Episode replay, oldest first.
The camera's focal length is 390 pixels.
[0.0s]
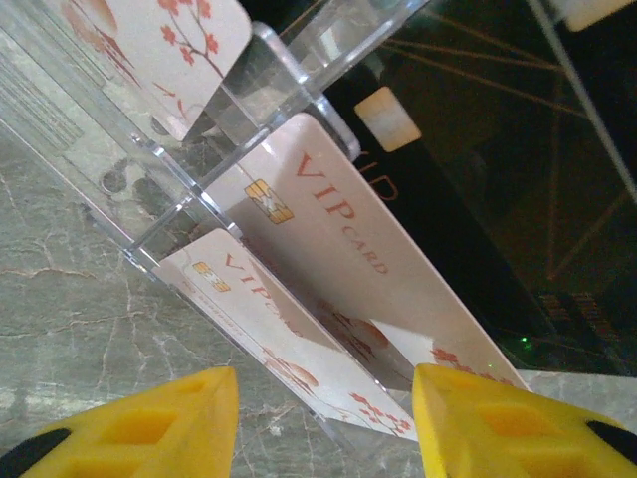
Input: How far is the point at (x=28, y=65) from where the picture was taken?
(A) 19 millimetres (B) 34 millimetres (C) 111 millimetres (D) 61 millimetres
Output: (C) 111 millimetres
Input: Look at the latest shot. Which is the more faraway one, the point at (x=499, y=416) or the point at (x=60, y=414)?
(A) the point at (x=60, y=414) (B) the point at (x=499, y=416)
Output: (A) the point at (x=60, y=414)
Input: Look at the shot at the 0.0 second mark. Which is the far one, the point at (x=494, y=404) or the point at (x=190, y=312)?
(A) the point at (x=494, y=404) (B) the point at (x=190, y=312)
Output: (B) the point at (x=190, y=312)
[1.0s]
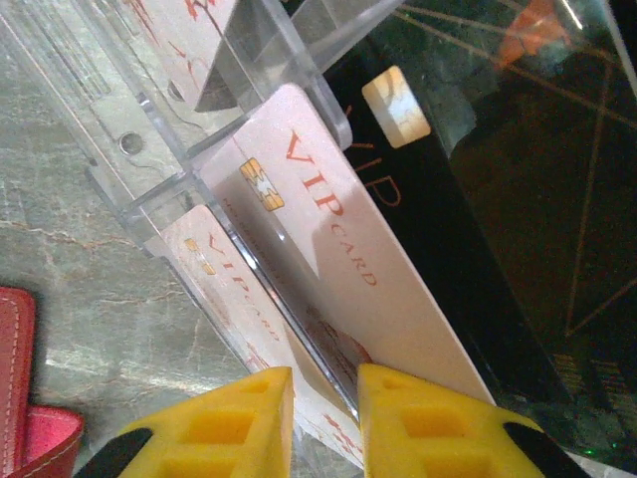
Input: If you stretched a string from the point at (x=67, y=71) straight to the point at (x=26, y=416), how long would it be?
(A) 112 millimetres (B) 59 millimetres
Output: (A) 112 millimetres
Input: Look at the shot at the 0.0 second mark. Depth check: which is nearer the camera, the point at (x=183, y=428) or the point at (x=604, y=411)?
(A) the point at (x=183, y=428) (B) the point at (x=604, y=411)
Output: (A) the point at (x=183, y=428)
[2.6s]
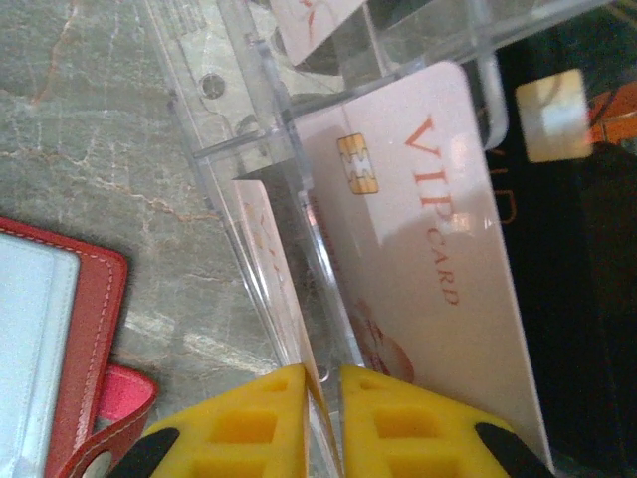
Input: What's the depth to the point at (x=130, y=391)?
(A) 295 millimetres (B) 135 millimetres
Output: (B) 135 millimetres
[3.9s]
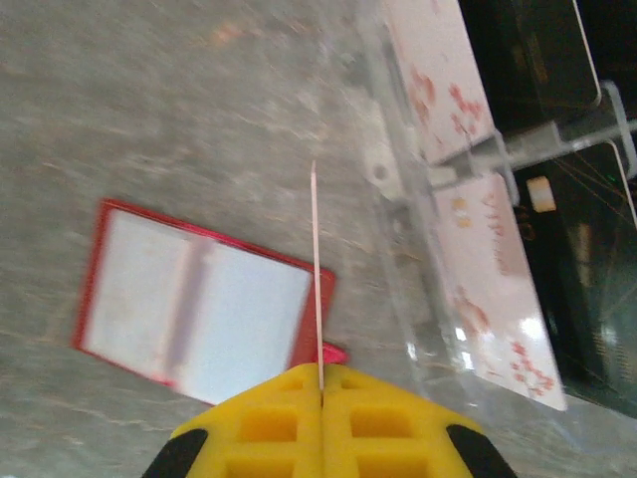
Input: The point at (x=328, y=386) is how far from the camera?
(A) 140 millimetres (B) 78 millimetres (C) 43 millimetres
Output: (B) 78 millimetres
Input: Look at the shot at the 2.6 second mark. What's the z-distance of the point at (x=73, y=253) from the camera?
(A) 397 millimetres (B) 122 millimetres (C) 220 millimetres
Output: (B) 122 millimetres
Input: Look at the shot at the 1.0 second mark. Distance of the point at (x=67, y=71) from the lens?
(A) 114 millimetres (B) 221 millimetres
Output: (A) 114 millimetres
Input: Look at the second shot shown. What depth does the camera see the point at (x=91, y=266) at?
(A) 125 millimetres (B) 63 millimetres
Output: (A) 125 millimetres
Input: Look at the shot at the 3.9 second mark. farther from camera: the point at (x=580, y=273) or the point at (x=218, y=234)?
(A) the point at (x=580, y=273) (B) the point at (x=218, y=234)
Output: (B) the point at (x=218, y=234)
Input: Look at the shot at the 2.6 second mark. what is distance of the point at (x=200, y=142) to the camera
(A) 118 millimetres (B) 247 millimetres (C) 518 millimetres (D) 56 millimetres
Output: (A) 118 millimetres
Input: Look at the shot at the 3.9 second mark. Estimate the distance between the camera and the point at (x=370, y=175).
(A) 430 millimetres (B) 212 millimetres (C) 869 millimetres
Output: (B) 212 millimetres
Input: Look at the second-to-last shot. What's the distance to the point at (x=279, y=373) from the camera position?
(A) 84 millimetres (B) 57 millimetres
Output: (A) 84 millimetres
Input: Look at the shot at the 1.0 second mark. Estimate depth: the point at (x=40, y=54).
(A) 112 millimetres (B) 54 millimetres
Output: (A) 112 millimetres
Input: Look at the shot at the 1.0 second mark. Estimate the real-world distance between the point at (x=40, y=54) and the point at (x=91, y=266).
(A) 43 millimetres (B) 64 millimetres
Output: (B) 64 millimetres
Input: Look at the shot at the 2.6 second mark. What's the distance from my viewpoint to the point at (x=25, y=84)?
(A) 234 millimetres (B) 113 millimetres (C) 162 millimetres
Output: (B) 113 millimetres
